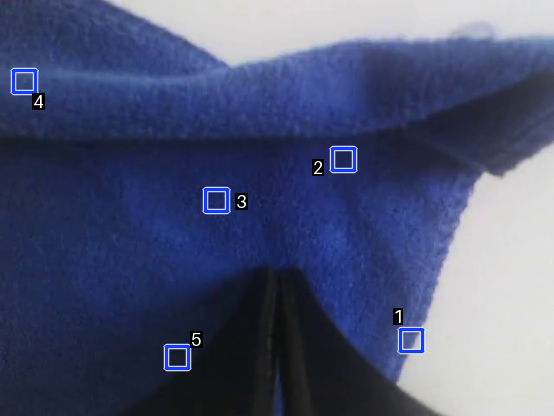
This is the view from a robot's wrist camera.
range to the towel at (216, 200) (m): 0.110
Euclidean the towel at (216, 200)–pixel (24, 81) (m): 0.051
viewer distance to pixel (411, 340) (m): 0.114
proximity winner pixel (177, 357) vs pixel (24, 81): pixel (24, 81)
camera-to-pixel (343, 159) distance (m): 0.108
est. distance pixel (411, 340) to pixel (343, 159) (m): 0.052
